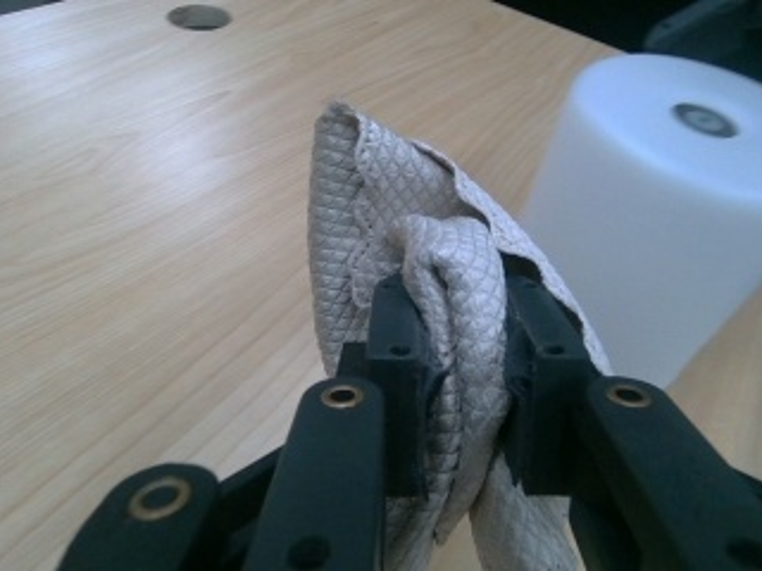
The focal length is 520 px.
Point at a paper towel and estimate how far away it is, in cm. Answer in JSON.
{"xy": [694, 174], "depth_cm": 13.3}
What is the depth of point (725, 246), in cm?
14.1
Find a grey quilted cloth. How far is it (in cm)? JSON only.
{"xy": [434, 229], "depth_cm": 9.3}
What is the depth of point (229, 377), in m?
0.210
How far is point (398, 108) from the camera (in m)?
0.364
